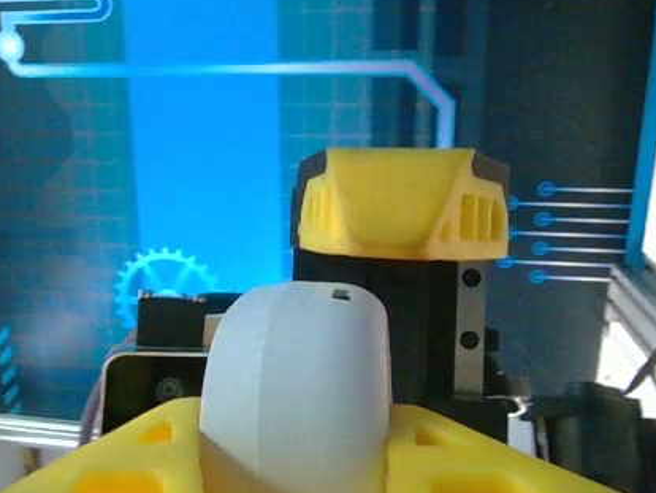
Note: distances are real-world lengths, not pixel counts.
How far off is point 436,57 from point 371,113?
0.096 metres

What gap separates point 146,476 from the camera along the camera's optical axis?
0.231 feet

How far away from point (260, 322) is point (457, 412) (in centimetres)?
11.7

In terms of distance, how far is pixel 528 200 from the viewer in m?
0.745

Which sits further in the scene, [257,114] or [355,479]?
[257,114]

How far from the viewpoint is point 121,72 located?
74.3 cm

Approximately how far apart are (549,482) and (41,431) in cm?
98.8

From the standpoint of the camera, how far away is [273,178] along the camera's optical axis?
2.520 ft

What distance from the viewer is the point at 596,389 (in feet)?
1.507

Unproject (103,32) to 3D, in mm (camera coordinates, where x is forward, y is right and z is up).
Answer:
(729, -274, 262)

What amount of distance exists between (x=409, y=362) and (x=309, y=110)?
58.0cm

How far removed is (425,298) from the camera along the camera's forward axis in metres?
0.192

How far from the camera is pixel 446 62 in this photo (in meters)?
0.705

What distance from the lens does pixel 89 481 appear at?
7.1 cm

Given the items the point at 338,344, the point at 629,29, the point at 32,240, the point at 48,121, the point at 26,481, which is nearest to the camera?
the point at 26,481

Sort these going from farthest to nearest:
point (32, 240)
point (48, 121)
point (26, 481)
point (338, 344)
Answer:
point (32, 240)
point (48, 121)
point (338, 344)
point (26, 481)

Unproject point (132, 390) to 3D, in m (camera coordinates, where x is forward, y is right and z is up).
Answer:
(0.192, -0.061, -0.045)

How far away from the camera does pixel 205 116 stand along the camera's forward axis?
751 millimetres

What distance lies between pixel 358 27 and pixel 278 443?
680 millimetres

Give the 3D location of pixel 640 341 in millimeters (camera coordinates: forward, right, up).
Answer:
(664, 323, -98)

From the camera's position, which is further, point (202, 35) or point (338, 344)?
point (202, 35)

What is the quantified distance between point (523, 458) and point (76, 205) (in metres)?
0.818

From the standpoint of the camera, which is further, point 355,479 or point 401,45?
point 401,45
